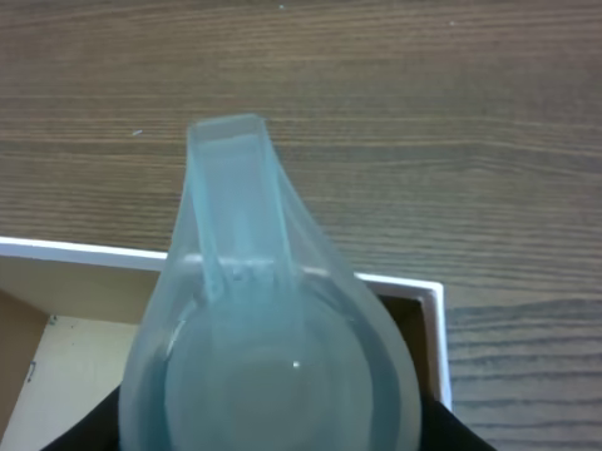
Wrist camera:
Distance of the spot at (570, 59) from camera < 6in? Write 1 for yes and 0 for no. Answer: 0
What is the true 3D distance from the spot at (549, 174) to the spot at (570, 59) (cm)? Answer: That's roughly 11.0cm.
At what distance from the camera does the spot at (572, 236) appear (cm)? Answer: That's 24.1cm.
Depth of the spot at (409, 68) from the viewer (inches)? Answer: Roughly 12.1in.
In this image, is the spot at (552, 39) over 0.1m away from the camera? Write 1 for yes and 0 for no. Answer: 1
